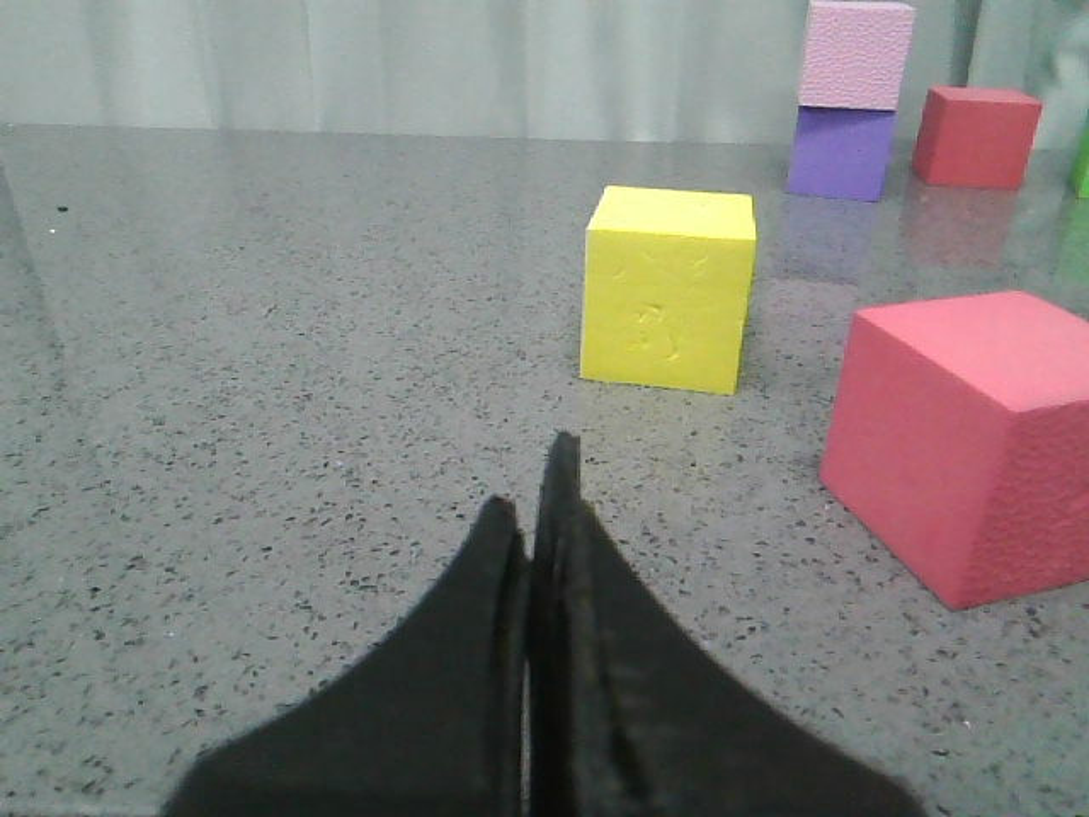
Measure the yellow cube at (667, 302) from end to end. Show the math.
Actual span ≈ 7.9 cm
Opposite edges: (662, 385), (674, 191)
Apparent span = √((674 - 662)² + (385 - 191)²) = 194 px
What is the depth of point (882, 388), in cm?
23.2
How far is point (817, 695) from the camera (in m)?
0.190
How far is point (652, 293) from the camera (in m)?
0.305
